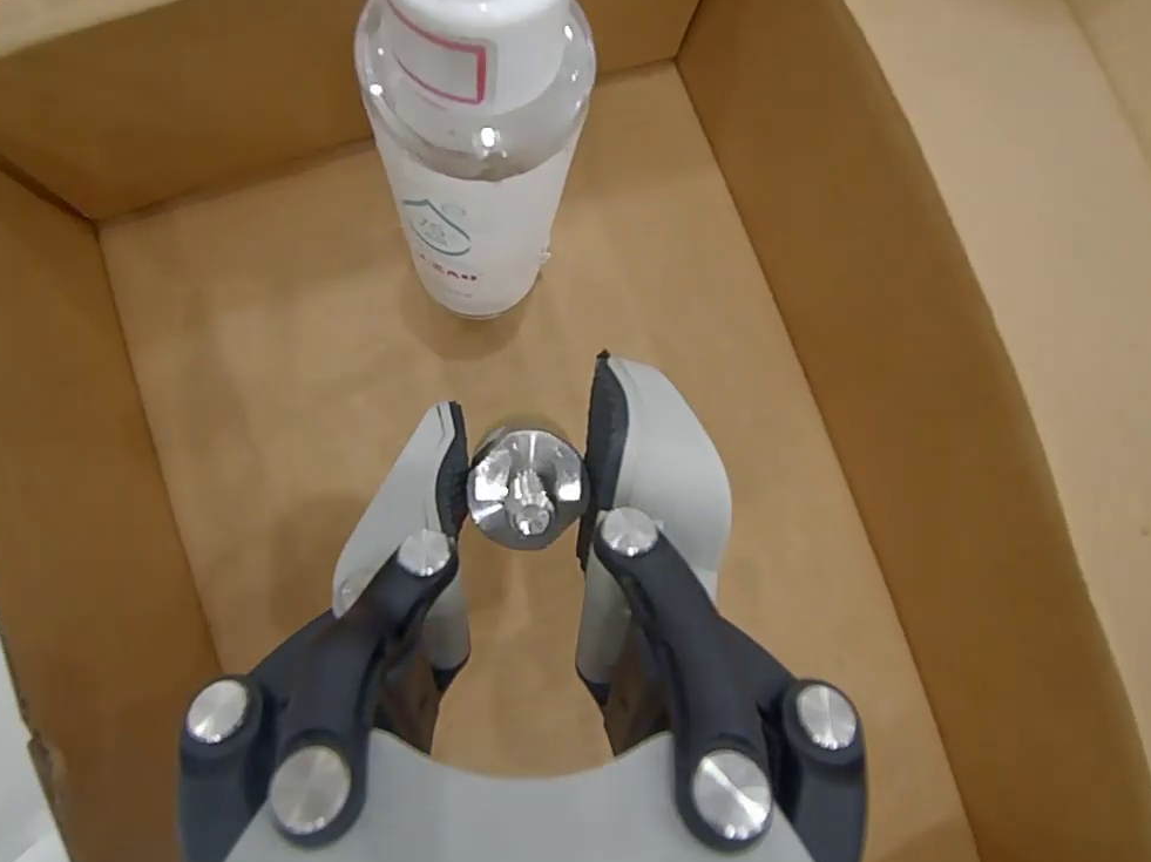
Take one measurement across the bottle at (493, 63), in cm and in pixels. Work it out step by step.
True span ≈ 3.9 cm
Edges: (356, 63), (596, 63)
Span in the image = 596 - 356 = 240 px
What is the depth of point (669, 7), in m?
0.169
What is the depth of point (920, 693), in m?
0.180
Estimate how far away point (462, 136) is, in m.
0.087
